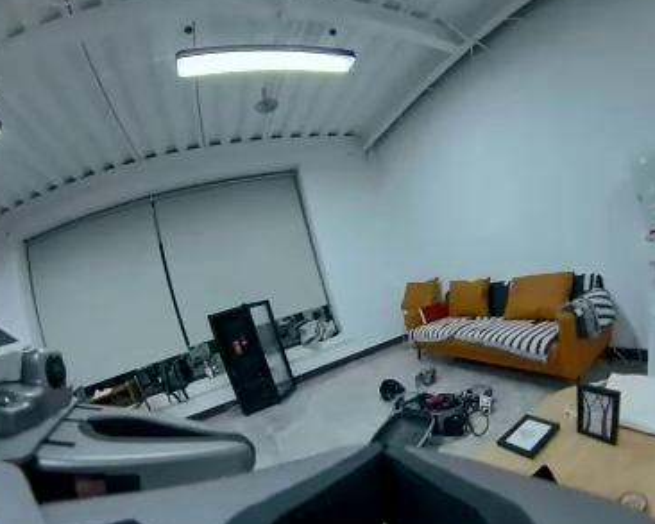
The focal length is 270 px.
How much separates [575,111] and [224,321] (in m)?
3.27

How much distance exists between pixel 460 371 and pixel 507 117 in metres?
2.09

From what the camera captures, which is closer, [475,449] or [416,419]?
[475,449]

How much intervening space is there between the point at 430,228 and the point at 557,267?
55.95 inches

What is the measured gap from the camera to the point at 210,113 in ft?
8.06

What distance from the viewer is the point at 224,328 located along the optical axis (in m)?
2.56

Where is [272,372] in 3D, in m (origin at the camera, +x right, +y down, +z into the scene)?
(-0.569, 1.069, 2.560)

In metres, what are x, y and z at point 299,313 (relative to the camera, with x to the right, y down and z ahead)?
(-0.336, 0.603, 3.200)

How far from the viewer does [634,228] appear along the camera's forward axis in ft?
3.29

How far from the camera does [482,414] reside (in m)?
1.20

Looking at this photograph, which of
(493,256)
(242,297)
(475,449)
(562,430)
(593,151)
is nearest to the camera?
(562,430)

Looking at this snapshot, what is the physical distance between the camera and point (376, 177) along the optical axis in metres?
3.57

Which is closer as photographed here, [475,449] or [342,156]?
[475,449]

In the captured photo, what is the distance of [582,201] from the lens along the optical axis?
1314mm

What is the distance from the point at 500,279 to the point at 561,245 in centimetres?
63.3

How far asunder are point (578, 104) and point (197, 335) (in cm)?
386.0

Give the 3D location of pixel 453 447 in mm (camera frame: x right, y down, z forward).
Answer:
(600, 920, 1037)

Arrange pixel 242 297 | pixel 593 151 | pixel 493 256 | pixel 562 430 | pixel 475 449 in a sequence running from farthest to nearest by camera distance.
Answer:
pixel 242 297 > pixel 493 256 > pixel 593 151 > pixel 475 449 > pixel 562 430

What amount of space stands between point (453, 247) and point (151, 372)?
343.7cm

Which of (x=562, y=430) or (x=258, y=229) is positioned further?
(x=258, y=229)

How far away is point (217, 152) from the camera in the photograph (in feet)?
9.89

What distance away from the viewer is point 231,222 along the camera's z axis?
3.17m

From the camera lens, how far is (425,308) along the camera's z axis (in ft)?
8.04
